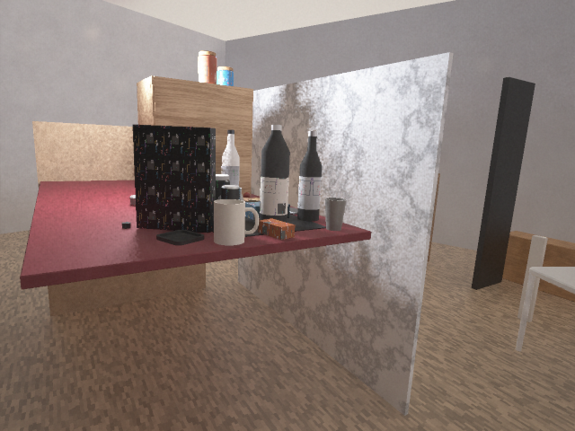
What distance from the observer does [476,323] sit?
2231 mm

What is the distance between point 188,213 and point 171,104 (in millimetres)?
631

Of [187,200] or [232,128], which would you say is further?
[232,128]

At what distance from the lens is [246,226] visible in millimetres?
1129

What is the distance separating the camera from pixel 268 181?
110.0 cm

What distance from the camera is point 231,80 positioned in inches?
66.19

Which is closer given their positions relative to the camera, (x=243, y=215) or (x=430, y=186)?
(x=243, y=215)

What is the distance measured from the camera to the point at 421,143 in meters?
1.29

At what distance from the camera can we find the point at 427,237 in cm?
129.8

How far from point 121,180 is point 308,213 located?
1403 millimetres

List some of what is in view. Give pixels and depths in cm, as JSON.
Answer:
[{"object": "jar", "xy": [207, 66], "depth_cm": 152.1}, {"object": "bottle", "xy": [310, 182], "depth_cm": 121.9}, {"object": "tray", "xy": [180, 237], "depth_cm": 97.4}]

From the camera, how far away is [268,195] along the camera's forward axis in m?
1.11

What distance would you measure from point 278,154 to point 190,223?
32.3cm

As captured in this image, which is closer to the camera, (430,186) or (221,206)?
(221,206)

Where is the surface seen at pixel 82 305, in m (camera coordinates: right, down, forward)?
(-1.218, 0.536, 2.168)

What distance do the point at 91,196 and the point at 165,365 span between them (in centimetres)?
83.4

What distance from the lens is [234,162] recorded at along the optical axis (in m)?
1.55

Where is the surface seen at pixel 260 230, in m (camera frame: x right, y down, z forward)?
(-0.079, 0.043, 1.058)
